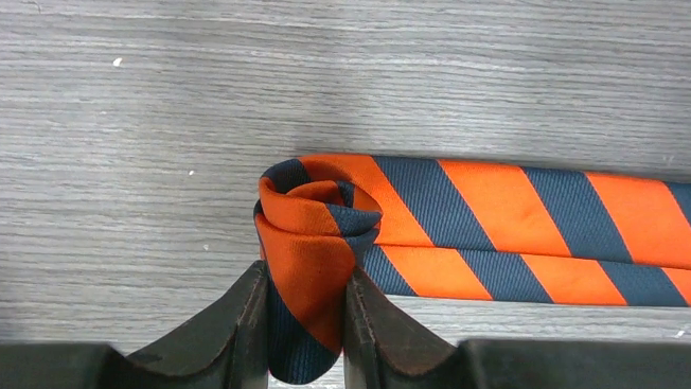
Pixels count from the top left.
(1) Approach-axis distance from fingertips to the orange-and-navy striped fabric necktie, please.
Solution: ~2.9 cm
(2) Does reaching the orange-and-navy striped fabric necktie mean moving the hand left or right?
Solution: Right
